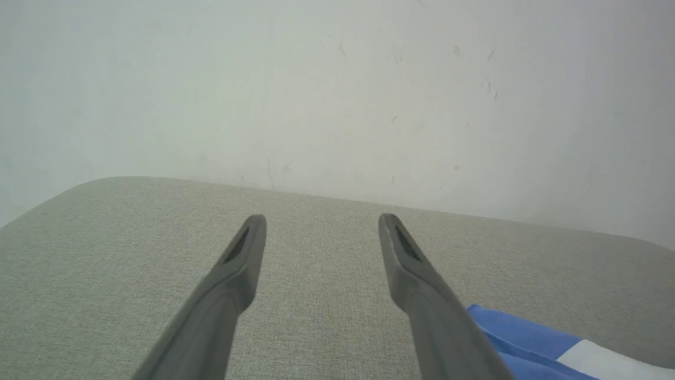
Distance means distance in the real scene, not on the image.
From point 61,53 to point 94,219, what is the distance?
40.7cm

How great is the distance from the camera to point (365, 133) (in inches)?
22.96

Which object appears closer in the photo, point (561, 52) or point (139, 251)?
point (139, 251)

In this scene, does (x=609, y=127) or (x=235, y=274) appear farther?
(x=609, y=127)

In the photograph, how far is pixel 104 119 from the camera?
570 mm

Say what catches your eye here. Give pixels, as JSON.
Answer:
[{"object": "garment", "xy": [547, 353]}]

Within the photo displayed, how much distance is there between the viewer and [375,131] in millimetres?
581

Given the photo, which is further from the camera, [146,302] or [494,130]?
[494,130]

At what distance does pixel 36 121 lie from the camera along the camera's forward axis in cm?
56.9

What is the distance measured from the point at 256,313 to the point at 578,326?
0.301 metres

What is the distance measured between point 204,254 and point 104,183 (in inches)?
10.66

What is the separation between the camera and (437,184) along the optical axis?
63.8 cm

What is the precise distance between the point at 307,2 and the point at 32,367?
0.546 metres

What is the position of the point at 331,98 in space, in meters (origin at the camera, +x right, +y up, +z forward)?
(-0.012, 0.174, 0.550)

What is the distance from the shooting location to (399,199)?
25.70 inches

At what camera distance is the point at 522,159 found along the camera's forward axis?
610 millimetres

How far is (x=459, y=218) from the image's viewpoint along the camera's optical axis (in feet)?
1.487

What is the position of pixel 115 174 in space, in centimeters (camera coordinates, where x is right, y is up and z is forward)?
(-49.7, 3.3, 62.8)
